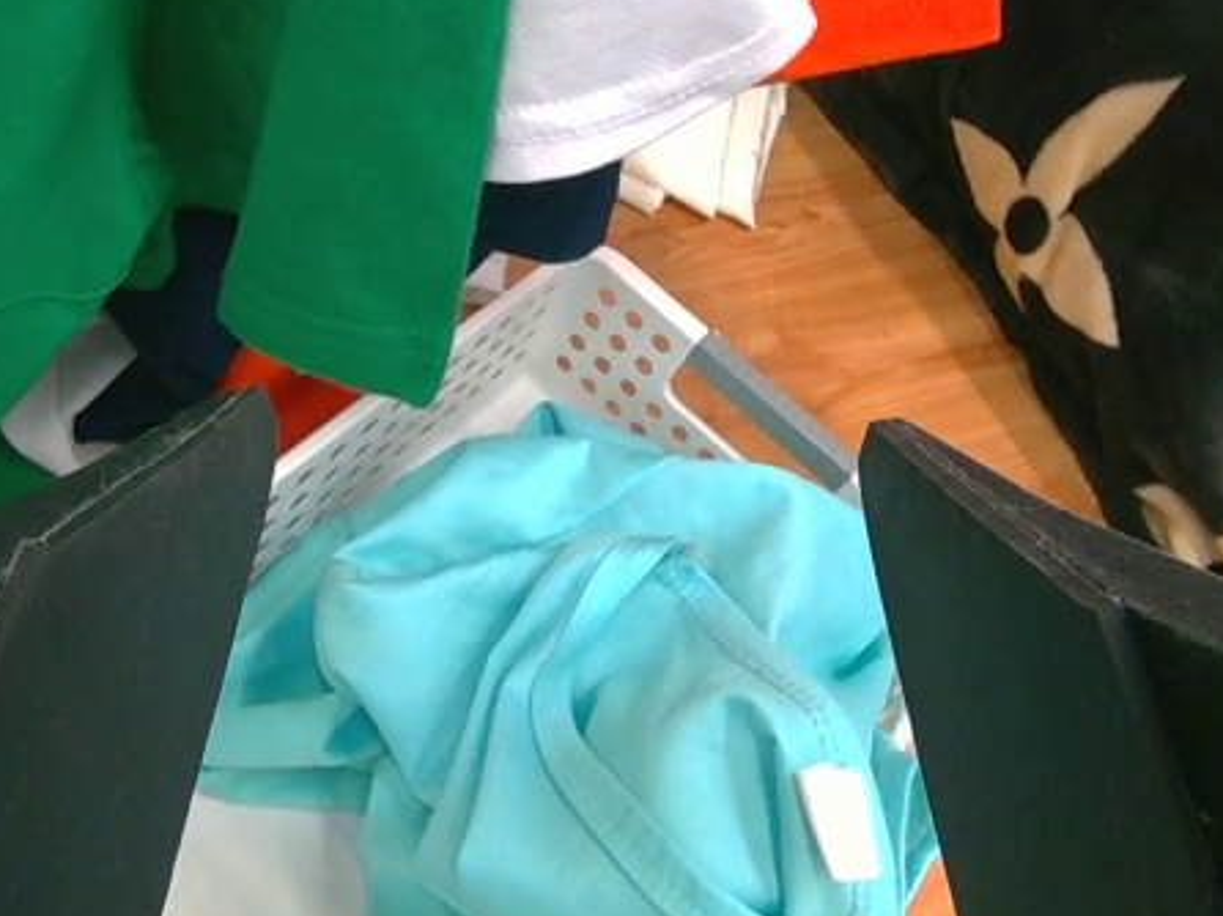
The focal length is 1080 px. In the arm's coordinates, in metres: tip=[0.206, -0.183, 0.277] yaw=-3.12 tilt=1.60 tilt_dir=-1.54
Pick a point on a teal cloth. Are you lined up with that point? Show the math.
Teal cloth: pixel (568, 659)
Going straight down, the gripper lands at: (281, 879)
Offset right in the picture ≈ 0.066 m
Offset up in the picture ≈ 0.052 m
Picture right, in the arm's axes = (cos(yaw), sin(yaw)) = (cos(-3.12), sin(-3.12)) = (-1.000, -0.022)
Picture up, in the arm's axes = (-sin(yaw), cos(yaw)) = (0.022, -1.000)
Move = offset right × picture right + offset up × picture up = 0.066 × (-1.000, -0.022) + 0.052 × (0.022, -1.000) = (-0.065, -0.053) m
Goal = tip + move = (0.206, -0.183) + (-0.065, -0.053) = (0.141, -0.236) m
Length of the move = √((-0.065)² + (-0.053)²) = 0.084 m
Lined up (within 0.02 m)? 0.084 ≥ 0.02, so no
